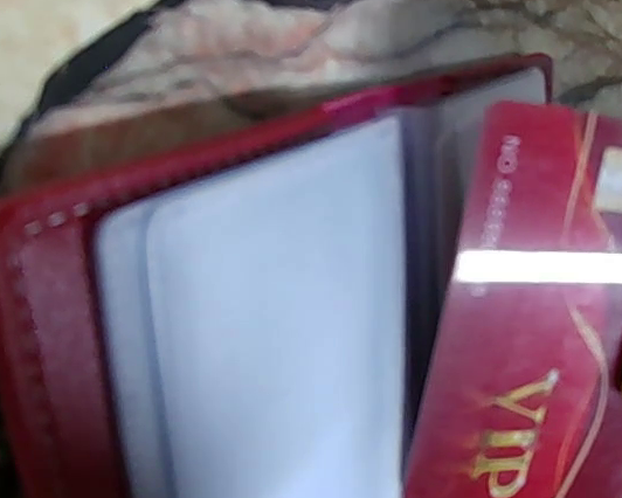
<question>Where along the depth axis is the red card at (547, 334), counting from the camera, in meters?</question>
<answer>0.132 m</answer>
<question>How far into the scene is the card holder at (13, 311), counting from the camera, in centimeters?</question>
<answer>7.1 cm</answer>
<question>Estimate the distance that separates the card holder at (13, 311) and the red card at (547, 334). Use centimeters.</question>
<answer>9.4 cm</answer>
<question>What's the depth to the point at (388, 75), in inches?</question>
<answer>5.3 in</answer>
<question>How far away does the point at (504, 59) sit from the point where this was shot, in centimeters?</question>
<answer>17.0 cm</answer>
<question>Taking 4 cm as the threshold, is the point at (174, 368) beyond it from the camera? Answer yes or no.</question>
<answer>Yes</answer>
